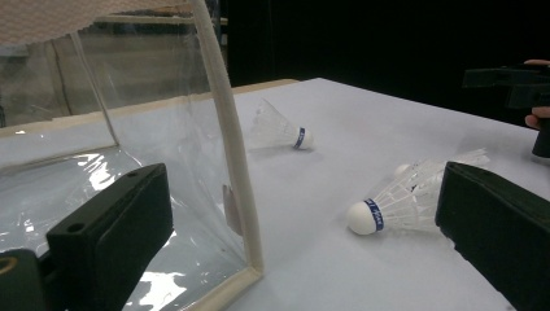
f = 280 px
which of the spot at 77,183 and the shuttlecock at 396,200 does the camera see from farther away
the spot at 77,183
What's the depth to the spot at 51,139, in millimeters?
326 mm
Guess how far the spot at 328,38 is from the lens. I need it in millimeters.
1098 mm
